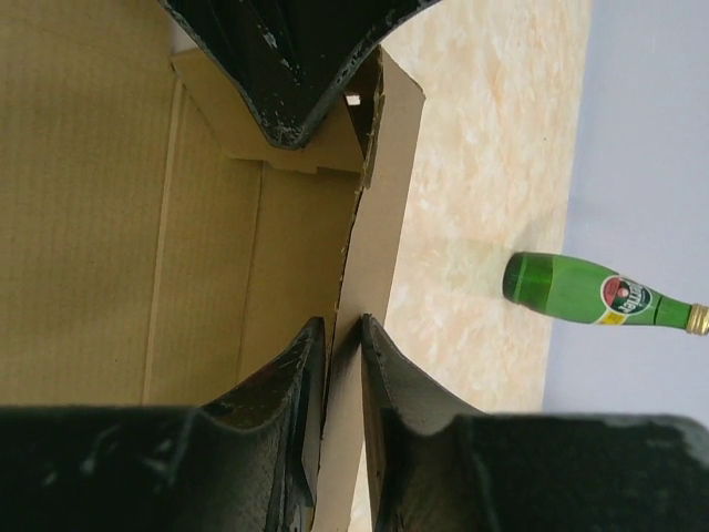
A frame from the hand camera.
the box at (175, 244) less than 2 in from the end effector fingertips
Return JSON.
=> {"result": false}
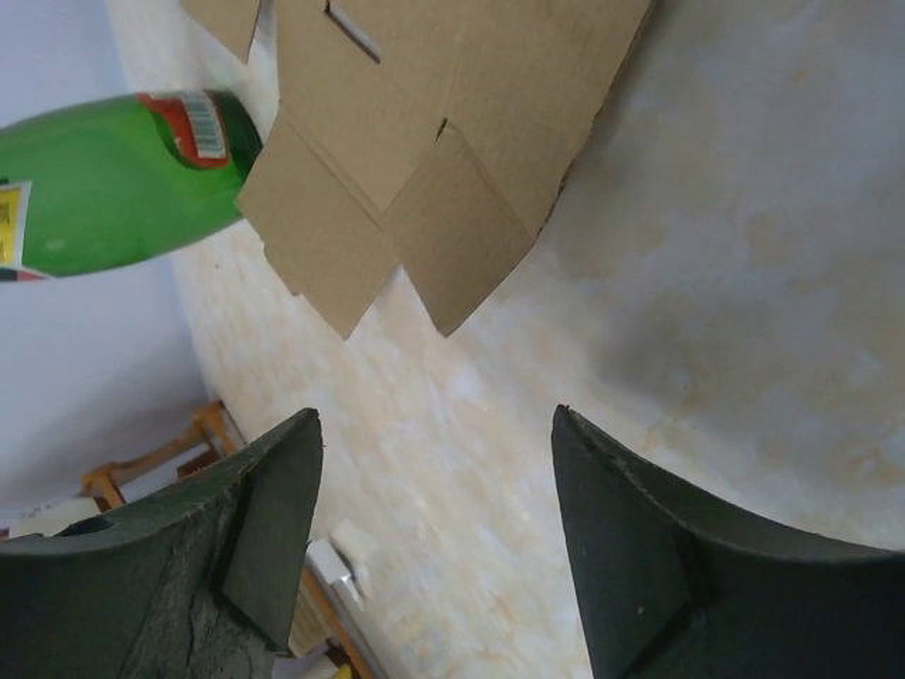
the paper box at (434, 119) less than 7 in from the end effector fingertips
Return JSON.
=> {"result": true}
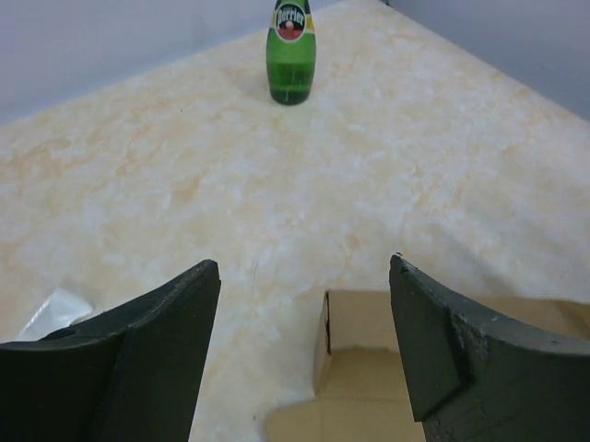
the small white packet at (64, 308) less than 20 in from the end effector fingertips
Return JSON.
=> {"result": true}
